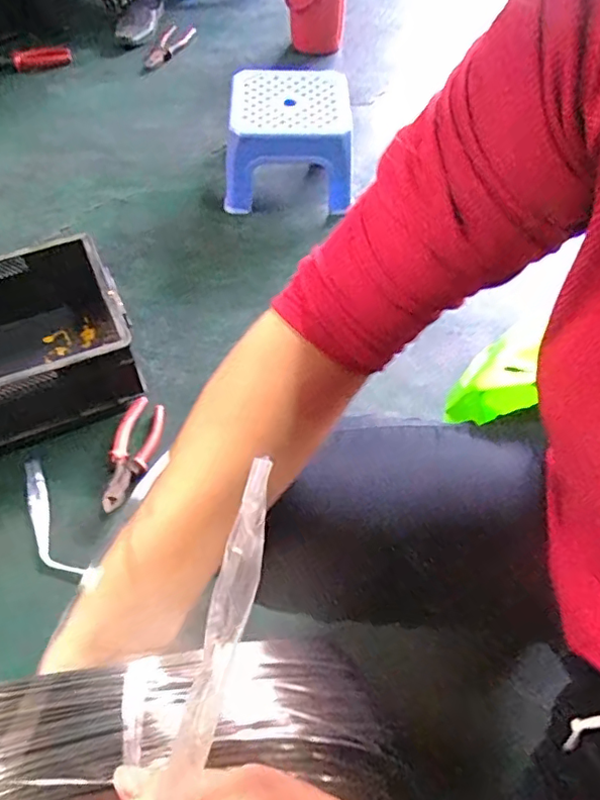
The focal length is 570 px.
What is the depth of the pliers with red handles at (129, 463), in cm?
76.6
